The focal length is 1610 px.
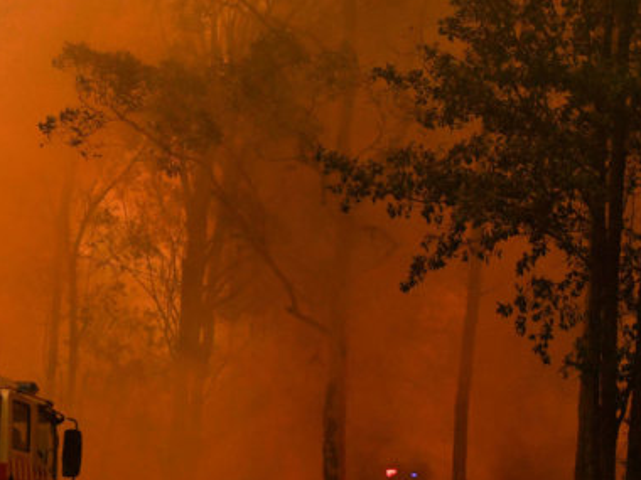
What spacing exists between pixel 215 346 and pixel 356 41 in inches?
841

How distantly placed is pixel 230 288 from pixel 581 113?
26312 millimetres

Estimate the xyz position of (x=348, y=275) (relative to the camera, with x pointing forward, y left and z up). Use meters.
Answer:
(29.48, -0.50, -0.65)

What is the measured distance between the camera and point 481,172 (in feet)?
54.6

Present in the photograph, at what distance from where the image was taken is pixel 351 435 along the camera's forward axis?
36.7 meters

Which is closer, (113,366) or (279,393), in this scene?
(279,393)

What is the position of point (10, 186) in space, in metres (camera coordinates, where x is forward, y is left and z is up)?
(54.08, 10.53, 1.84)

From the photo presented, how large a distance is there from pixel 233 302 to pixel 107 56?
12.9m

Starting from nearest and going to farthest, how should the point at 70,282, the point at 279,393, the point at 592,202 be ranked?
the point at 592,202
the point at 279,393
the point at 70,282

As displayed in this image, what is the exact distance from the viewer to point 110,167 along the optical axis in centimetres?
5198

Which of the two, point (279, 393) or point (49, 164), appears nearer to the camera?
point (279, 393)

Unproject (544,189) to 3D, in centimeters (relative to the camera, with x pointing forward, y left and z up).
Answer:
(1607, -219, 50)

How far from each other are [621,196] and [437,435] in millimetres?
19792

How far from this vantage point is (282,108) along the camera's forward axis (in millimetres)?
30056

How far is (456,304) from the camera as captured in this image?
36.4 metres

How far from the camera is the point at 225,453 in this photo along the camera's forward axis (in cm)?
4346

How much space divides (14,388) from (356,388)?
19.6 m

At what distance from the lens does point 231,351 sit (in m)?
48.6

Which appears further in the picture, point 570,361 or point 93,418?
point 93,418

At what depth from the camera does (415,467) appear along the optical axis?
118 ft

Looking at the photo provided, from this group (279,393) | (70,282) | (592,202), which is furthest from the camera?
(70,282)

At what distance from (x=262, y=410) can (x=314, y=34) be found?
1183 cm

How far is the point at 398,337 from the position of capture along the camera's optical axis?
35.9 m
